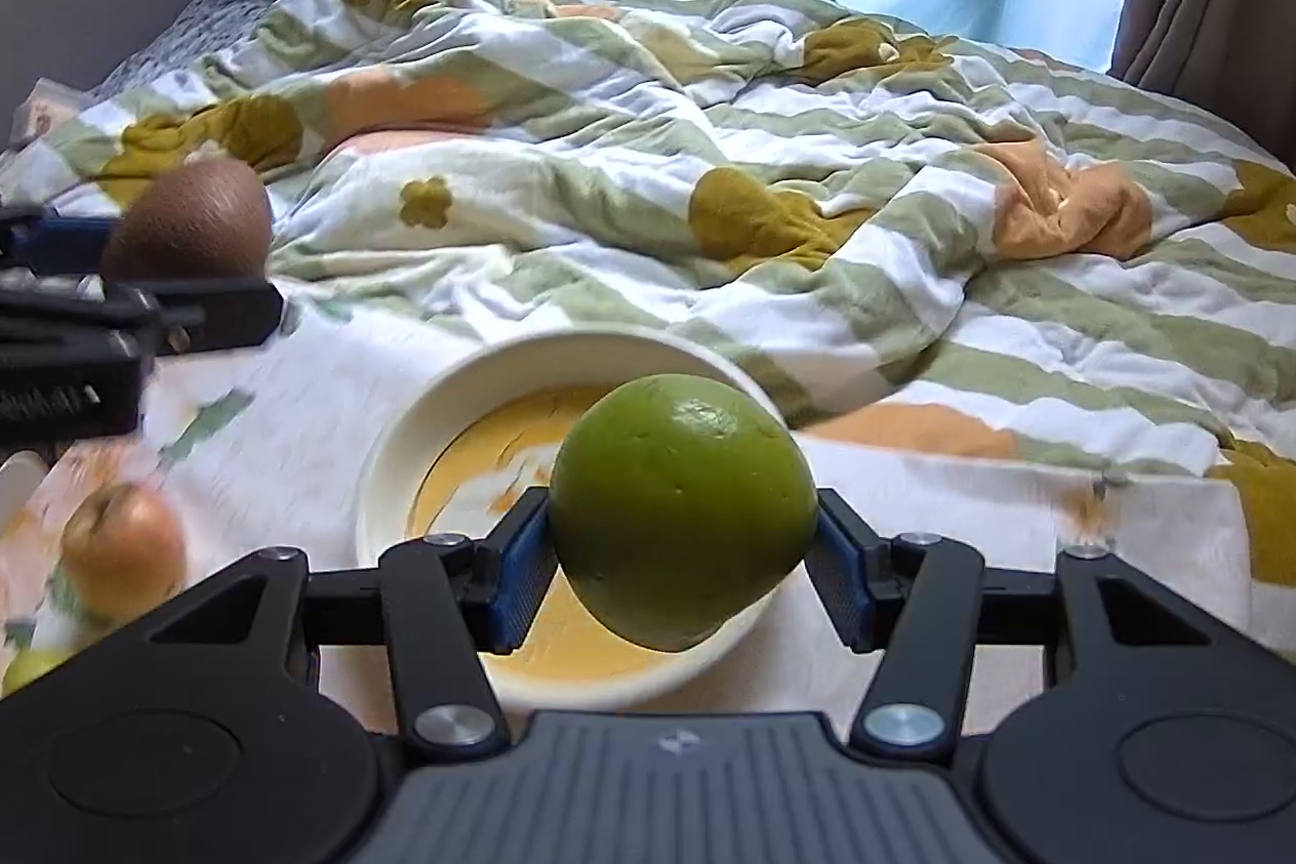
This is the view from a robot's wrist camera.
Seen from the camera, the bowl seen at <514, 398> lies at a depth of 38.4 centimetres.
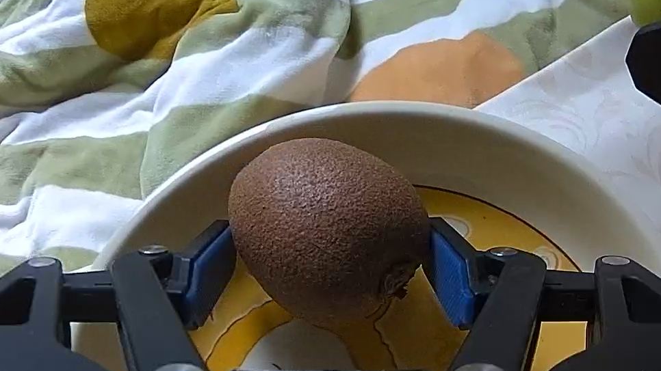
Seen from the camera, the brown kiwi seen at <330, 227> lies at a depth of 11.9 centimetres.
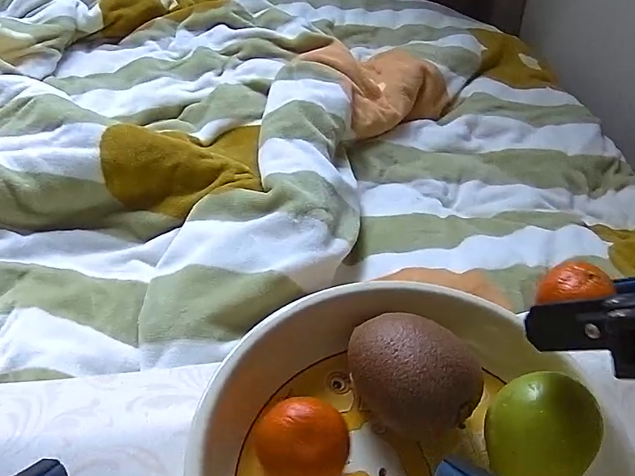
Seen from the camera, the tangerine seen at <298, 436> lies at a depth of 21.9 centimetres.
